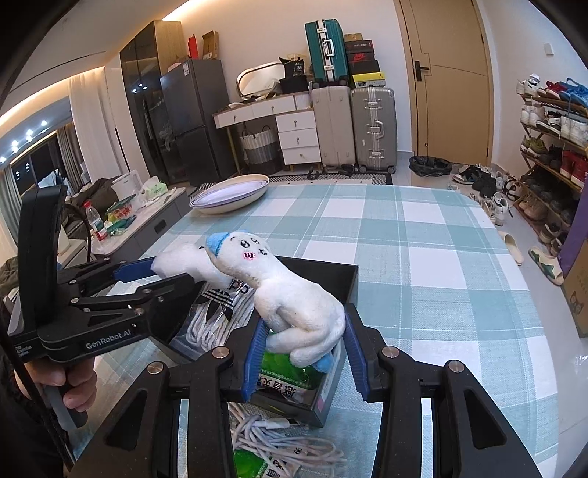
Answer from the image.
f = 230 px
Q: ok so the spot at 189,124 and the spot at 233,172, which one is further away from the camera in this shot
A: the spot at 233,172
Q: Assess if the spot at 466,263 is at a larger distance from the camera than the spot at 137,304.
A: yes
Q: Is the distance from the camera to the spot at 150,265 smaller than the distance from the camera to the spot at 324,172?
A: yes
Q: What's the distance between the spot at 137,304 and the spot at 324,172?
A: 1.9 m
